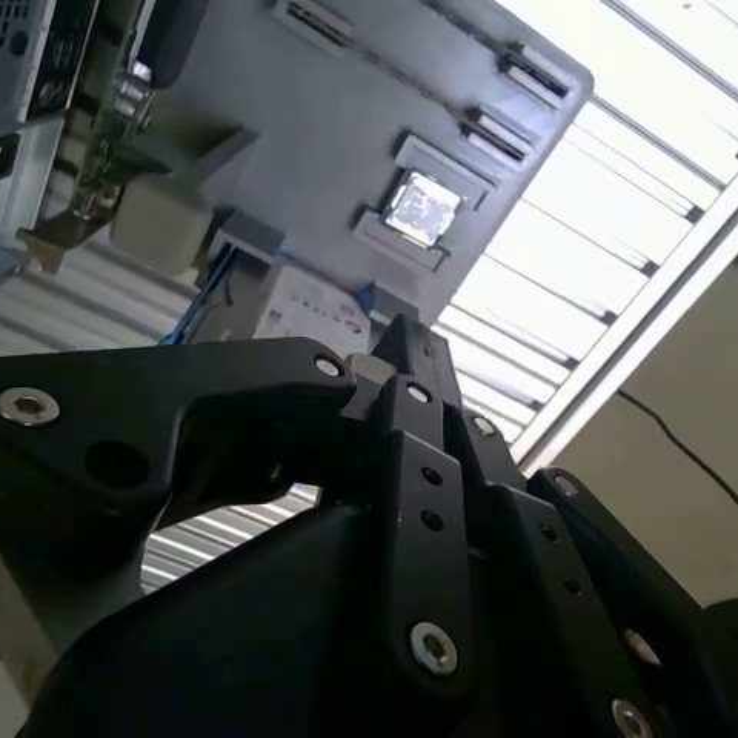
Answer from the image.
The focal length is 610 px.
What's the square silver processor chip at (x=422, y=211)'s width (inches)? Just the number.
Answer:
1.4
